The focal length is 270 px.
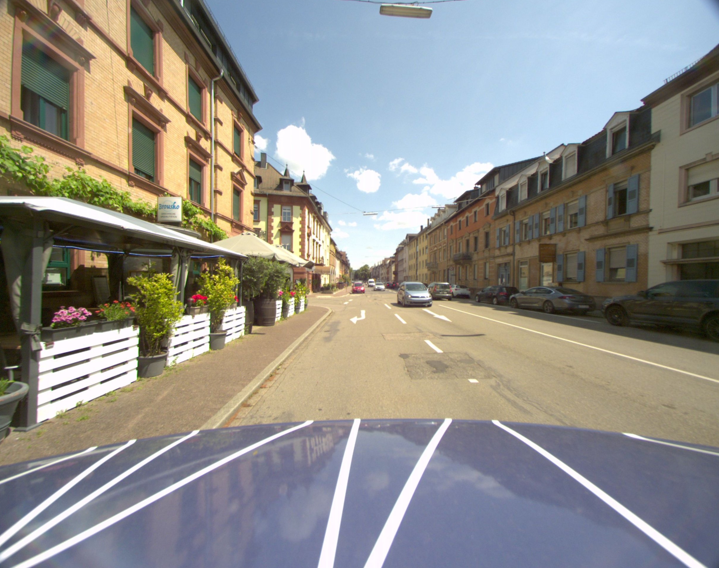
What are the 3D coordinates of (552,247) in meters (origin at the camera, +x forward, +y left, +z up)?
(18.46, -13.14, 2.44)

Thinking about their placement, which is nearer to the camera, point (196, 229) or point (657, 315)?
point (657, 315)

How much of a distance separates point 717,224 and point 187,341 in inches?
694

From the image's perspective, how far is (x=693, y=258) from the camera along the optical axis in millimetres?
12166

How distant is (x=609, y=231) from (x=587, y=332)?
9.11 metres

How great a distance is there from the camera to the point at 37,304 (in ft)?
18.5

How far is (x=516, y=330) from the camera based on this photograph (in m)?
9.28

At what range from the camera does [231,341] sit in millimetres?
6798

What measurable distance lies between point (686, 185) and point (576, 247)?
5.93 meters

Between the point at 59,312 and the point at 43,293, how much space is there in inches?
20.3

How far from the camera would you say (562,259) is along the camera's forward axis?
1790 cm

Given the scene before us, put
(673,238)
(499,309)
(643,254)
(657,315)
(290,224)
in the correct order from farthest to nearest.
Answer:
(290,224)
(499,309)
(643,254)
(673,238)
(657,315)

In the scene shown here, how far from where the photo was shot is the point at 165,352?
4523 mm

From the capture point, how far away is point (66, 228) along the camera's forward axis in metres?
2.91

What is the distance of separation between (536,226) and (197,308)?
23096 mm

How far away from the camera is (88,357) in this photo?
3235 millimetres

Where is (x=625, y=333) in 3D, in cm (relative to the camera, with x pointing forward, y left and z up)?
(911, -895, -167)

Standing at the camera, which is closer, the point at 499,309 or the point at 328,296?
the point at 499,309

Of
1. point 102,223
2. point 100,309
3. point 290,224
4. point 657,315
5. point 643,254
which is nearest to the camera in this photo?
point 102,223

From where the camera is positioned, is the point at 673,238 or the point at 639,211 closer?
the point at 673,238

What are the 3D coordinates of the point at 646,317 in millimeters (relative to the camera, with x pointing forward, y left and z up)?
(8825, -9326, -1098)

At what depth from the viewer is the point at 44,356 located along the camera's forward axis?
275 centimetres

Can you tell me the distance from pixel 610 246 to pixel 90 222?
20.3 meters
